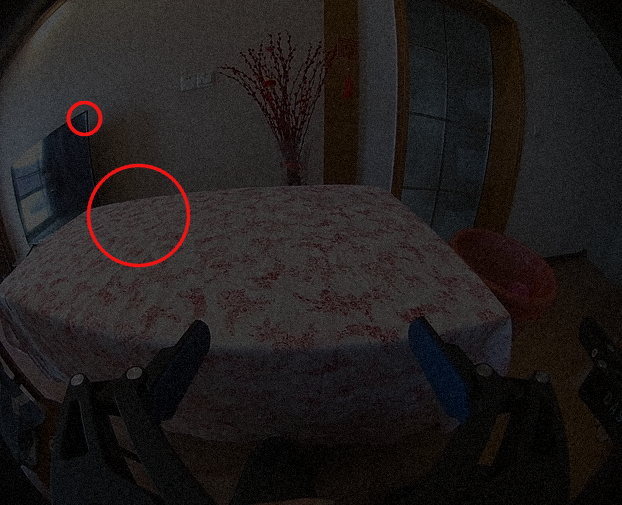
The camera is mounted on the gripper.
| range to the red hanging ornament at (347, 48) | 44 cm |
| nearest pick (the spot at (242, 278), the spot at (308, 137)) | the spot at (242, 278) |
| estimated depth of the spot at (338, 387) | 27 cm |
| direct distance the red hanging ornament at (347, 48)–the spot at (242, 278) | 60 cm |
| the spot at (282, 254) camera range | 37 cm |
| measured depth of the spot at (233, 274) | 33 cm |
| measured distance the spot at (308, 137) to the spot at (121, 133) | 104 cm |
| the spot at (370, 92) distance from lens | 93 cm |
